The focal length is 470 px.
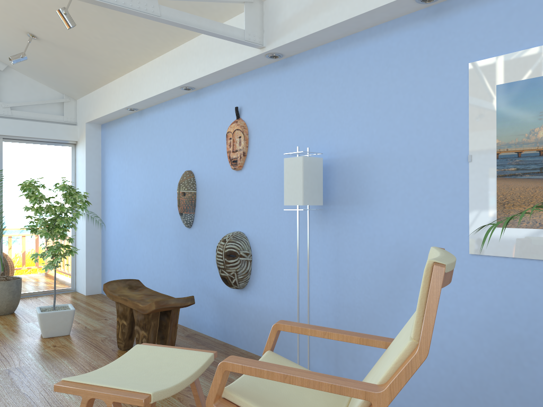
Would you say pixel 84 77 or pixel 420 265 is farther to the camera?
pixel 84 77

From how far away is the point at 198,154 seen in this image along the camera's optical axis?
427cm

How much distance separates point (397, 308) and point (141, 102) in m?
3.38

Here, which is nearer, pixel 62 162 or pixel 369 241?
pixel 369 241

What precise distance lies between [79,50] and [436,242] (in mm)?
4047

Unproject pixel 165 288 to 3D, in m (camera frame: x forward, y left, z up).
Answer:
(4.76, 1.08, -0.86)

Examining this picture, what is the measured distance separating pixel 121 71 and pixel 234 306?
2.83 meters

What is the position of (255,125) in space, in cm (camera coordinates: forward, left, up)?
(363, 12, 60)

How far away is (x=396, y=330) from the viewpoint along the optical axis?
2638 mm

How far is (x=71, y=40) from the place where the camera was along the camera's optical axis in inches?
182

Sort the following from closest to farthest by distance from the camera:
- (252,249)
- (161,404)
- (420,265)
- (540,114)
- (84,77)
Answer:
(540,114) → (420,265) → (161,404) → (252,249) → (84,77)

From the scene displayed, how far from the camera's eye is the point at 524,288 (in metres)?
2.12

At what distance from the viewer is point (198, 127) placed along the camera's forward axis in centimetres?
427

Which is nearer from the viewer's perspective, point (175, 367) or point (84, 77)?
point (175, 367)

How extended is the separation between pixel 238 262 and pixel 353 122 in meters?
1.42

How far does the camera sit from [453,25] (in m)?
2.38

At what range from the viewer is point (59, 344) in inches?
154

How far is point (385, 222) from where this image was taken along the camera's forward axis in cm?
269

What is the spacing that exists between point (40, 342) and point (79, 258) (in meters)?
2.34

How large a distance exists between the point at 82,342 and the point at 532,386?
3.34 metres

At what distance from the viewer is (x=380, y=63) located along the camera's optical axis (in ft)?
8.94

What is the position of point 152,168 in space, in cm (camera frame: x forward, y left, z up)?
(498, 126, 37)

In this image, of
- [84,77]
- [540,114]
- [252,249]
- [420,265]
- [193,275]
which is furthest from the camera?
[84,77]
